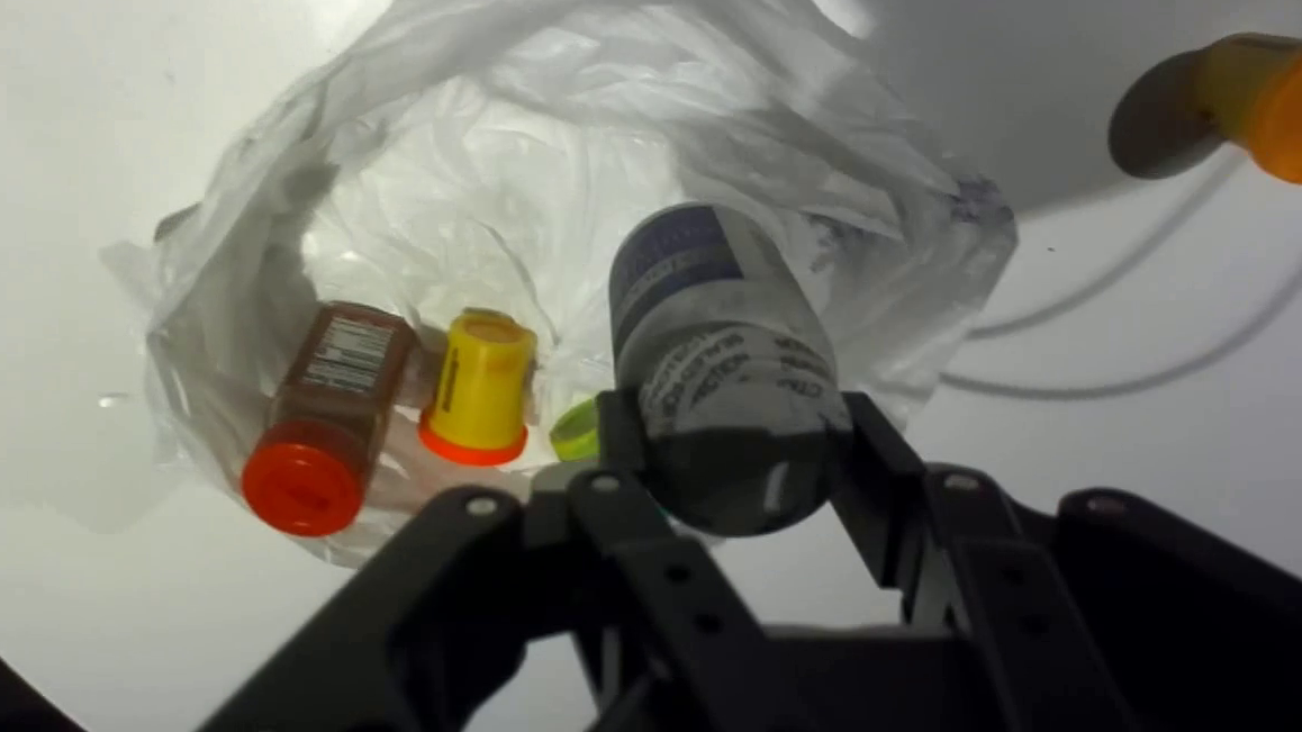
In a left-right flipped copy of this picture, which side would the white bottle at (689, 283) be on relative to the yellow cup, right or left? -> left
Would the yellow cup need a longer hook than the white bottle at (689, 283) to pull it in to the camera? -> yes
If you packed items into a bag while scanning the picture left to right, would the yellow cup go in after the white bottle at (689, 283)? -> no
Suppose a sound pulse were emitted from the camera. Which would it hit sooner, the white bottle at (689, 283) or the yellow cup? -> the white bottle
